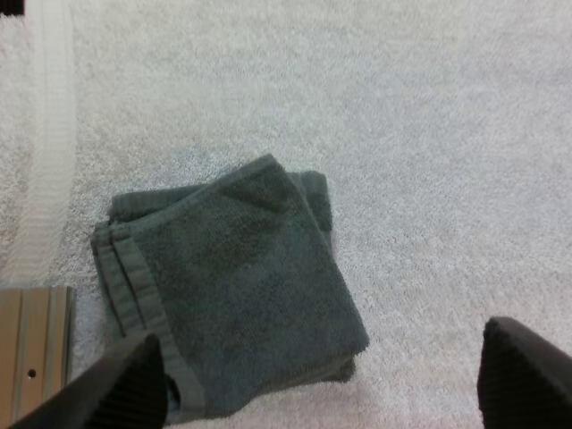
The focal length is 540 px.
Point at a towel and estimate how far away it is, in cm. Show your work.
Position in the image: (231, 286)
Edge pixels: (116, 321), (334, 261)
Apparent size = √((334 − 116)² + (321 − 261)²) = 226 px
Actual size ≈ 14.4 cm
Depth = focal length × actual size ÷ apparent size = 540 × 14.4 ÷ 226 = 34.4 cm
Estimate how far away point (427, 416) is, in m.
0.39
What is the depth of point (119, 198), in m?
0.39
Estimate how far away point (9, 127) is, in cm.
43.8
